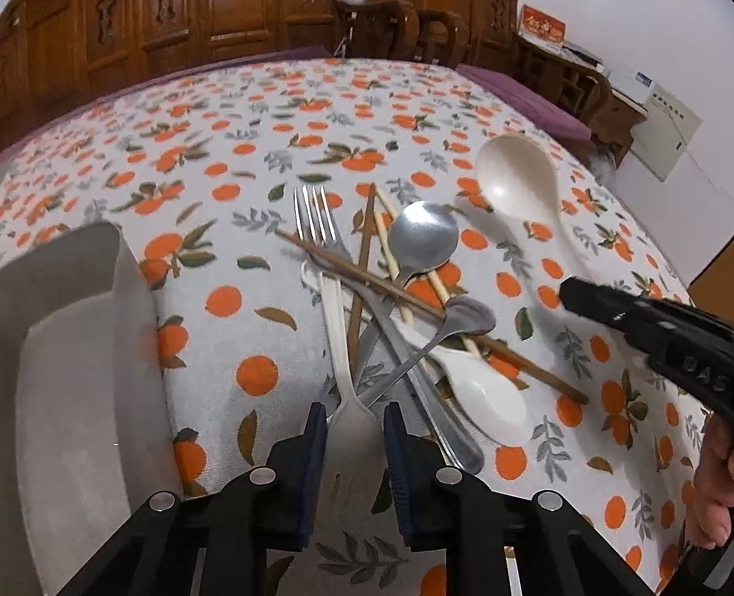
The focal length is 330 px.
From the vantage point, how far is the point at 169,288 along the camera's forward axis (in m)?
0.173

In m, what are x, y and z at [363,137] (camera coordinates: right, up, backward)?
(-0.003, 0.159, -0.303)

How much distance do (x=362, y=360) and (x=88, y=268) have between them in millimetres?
166

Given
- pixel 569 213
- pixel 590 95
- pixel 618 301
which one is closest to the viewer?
pixel 618 301

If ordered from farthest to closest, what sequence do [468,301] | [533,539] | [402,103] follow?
[402,103]
[468,301]
[533,539]

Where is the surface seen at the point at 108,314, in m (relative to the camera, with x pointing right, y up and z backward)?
(-0.151, -0.006, -0.153)

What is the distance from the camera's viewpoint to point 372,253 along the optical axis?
8.22 inches

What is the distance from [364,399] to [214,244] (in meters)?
0.136

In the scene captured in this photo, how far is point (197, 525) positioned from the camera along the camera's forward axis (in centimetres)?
5.8

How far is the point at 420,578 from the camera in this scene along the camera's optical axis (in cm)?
10.4

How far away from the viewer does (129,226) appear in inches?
7.88

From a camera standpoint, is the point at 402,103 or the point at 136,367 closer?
the point at 136,367

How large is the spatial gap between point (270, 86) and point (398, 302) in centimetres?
39.0

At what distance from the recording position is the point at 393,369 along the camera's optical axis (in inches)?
6.41

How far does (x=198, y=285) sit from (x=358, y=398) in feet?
0.370

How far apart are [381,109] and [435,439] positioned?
0.364 m

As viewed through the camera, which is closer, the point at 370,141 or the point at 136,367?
the point at 136,367

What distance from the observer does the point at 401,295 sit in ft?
0.595

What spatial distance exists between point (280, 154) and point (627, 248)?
0.365m

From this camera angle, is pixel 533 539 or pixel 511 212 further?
pixel 511 212

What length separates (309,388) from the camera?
0.498 ft

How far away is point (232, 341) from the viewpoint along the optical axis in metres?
0.160

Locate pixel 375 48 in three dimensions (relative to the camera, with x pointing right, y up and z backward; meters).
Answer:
(0.028, 0.651, -0.688)
